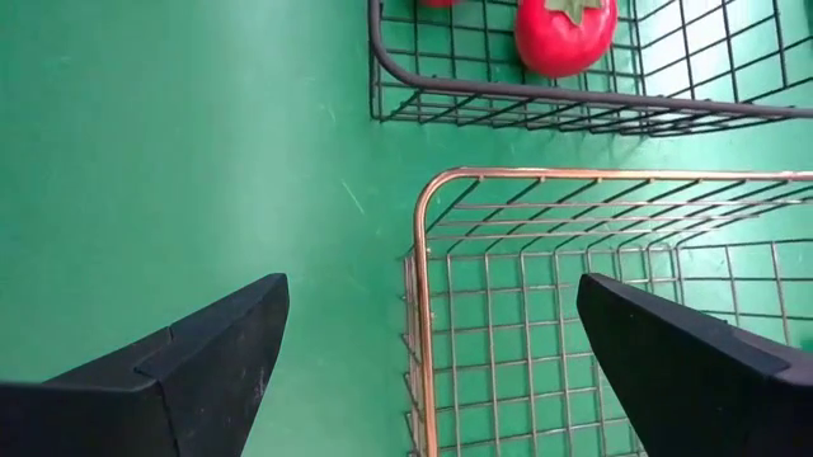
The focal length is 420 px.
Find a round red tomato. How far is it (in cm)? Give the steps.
Position in the image: (563, 43)
Edge pixels: (516, 39), (611, 39)
Size in pixels = 611 - 516 = 95 px
True size ≈ 6.1 cm
Distance = focal length · true size / size in pixels = 420 · 6.1 / 95 = 27.0 cm
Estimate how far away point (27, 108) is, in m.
0.242
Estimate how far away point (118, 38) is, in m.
0.256
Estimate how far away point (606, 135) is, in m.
0.336
